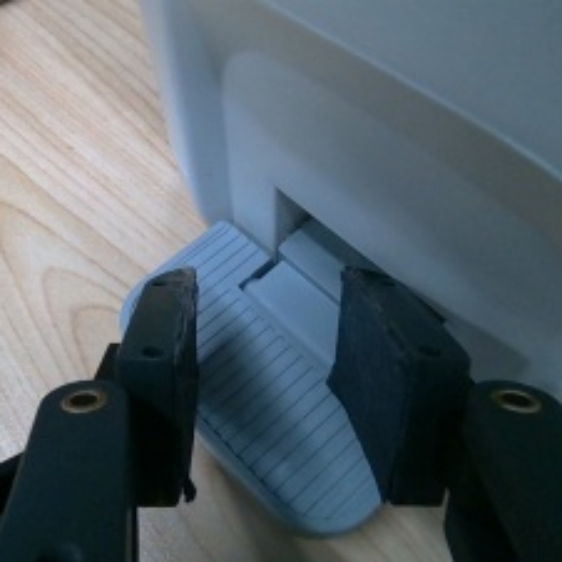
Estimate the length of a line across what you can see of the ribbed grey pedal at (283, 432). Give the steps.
Actual size ≈ 6.6 cm
Edge pixels: (183, 252), (338, 530)
Apparent size = sqrt((338 - 183)^2 + (530 - 252)^2) = 318 px
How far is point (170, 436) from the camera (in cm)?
7.4
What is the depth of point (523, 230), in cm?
6.1
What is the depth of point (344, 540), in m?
0.10
